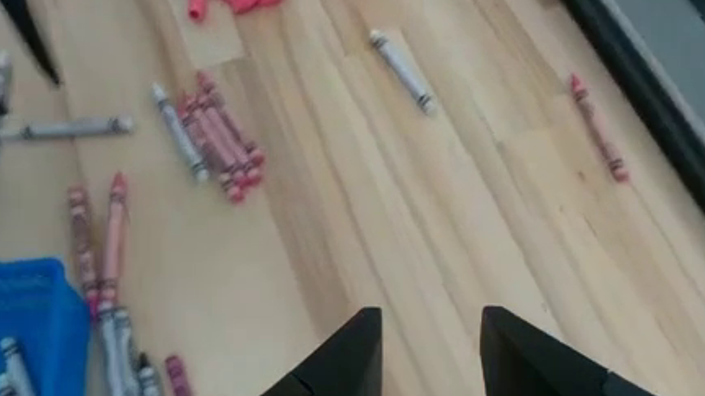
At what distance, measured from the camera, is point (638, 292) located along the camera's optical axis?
0.33m

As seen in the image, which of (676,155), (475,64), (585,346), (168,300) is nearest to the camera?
(585,346)

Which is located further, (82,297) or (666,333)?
(82,297)

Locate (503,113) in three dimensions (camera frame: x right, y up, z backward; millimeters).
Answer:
(112, 62, -392)

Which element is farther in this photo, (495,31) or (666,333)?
(495,31)

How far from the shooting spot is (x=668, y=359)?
0.31 meters

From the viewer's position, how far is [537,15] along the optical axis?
43.1cm

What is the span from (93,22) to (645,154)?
43.4cm

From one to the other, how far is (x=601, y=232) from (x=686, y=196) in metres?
0.07

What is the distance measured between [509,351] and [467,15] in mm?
395

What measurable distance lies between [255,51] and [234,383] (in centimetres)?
24.8

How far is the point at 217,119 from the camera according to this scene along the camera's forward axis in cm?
39.0

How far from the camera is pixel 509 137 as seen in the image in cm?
38.3

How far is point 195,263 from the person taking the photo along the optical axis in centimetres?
35.1

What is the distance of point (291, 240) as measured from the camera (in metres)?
0.35

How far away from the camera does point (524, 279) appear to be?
1.109 ft

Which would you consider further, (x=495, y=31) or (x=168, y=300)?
(x=495, y=31)

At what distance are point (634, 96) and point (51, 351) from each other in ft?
1.35

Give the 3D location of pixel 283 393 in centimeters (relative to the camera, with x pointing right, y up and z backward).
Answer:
(-0.9, -2.5, -6.7)

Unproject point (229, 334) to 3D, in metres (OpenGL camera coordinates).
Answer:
(-0.076, -0.086, -0.330)

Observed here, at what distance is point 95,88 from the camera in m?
0.41

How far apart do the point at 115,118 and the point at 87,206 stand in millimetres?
68

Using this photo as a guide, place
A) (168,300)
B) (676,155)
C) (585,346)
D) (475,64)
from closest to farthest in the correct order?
(585,346) < (168,300) < (676,155) < (475,64)
